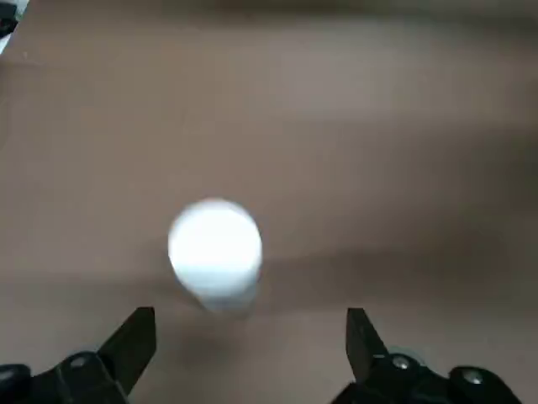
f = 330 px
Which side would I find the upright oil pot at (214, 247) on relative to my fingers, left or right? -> Left
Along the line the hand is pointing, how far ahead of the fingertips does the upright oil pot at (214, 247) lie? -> 0.059 meters
